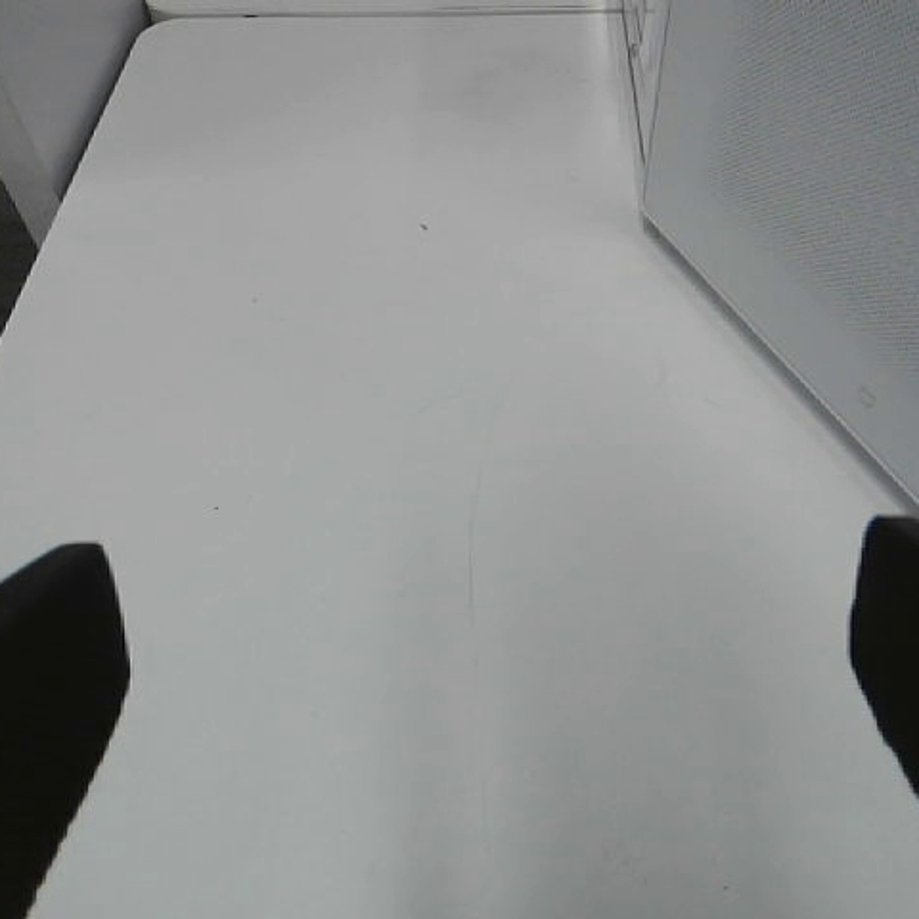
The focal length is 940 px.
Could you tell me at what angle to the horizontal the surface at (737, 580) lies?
0 deg

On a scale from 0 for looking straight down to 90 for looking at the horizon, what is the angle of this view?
36 deg

